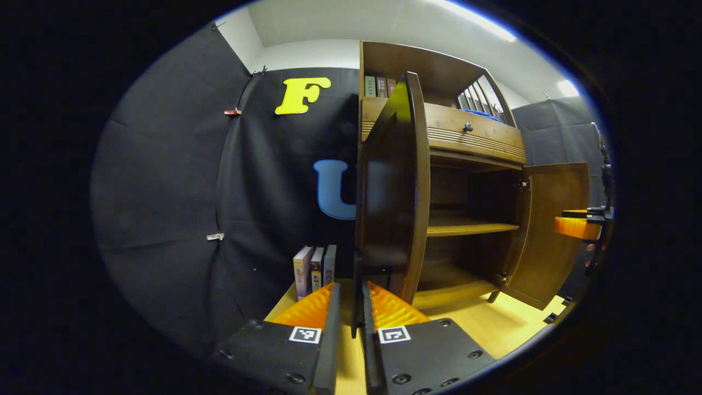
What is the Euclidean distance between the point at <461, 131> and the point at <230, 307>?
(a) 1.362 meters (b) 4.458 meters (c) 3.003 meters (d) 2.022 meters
(a) 1.362 meters
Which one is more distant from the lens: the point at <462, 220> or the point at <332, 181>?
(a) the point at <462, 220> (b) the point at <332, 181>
(b) the point at <332, 181>
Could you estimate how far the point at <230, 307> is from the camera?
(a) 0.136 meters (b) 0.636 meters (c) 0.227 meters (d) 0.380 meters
(b) 0.636 meters
